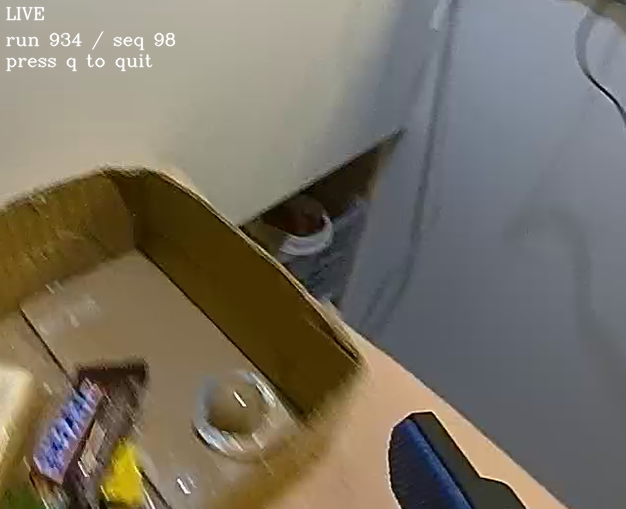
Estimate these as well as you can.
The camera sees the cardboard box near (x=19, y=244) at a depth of 27.0 cm.
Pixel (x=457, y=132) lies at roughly 67.7 cm from the camera.
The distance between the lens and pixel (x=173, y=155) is 43.6 cm.
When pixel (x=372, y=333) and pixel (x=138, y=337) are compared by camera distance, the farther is pixel (x=372, y=333).
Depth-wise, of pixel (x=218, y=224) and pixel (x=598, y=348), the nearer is pixel (x=218, y=224).
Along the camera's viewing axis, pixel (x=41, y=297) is 28.9 cm out.
